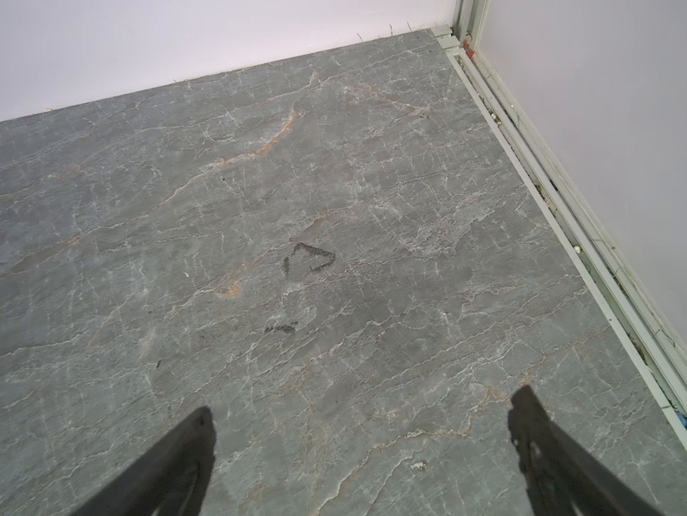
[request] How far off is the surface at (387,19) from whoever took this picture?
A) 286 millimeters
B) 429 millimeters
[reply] B) 429 millimeters
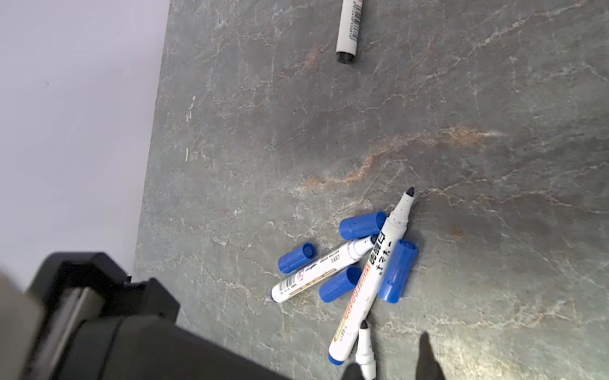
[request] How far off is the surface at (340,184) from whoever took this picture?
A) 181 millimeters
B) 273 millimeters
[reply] B) 273 millimeters
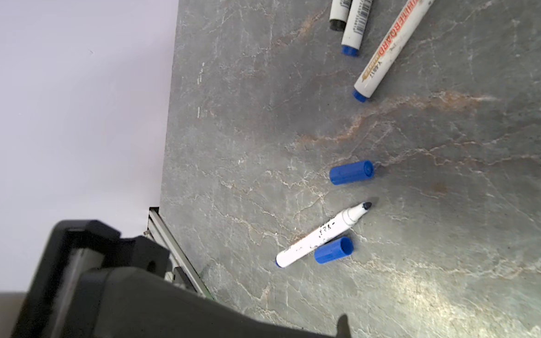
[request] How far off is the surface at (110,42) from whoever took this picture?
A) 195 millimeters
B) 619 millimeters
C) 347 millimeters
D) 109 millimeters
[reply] B) 619 millimeters
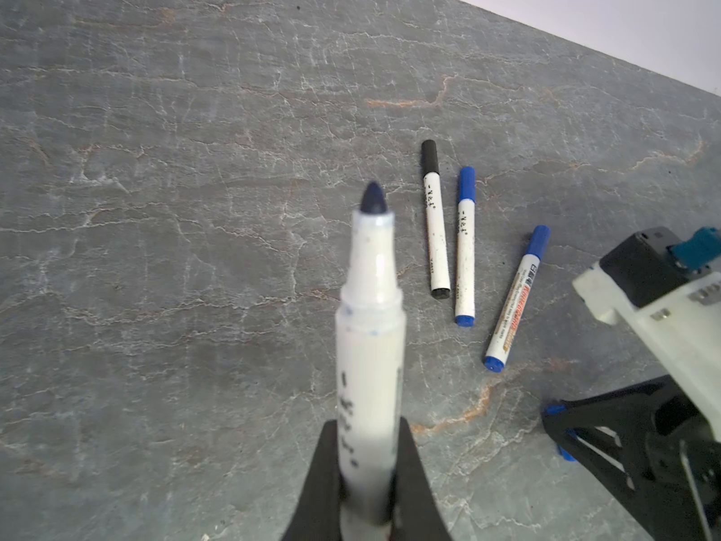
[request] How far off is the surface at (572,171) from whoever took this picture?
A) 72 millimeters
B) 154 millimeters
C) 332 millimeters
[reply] C) 332 millimeters
